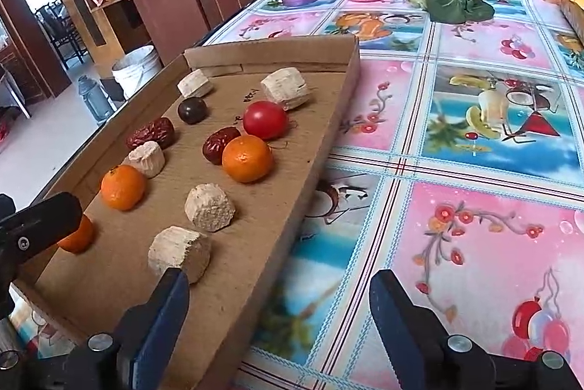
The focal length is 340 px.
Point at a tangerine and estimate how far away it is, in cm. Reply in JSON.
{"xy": [80, 246], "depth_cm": 22.7}
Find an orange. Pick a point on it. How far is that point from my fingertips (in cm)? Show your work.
Where the fingertips would meet: pixel (280, 278), depth ≈ 12.9 cm
Orange: pixel (247, 160), depth ≈ 22.0 cm
Forward = object depth - fingertip depth = 22.0 - 12.9 = 9.1 cm
Right of the fingertips ≈ -2.1 cm
Down from the fingertips ≈ -5.2 cm
Distance = √(forward² + right² + down²) = √(9.1² + (-2.1)² + (-5.2)²) = 10.7 cm
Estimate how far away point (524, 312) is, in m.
0.129
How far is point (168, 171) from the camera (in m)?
0.268
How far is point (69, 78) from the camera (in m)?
3.208
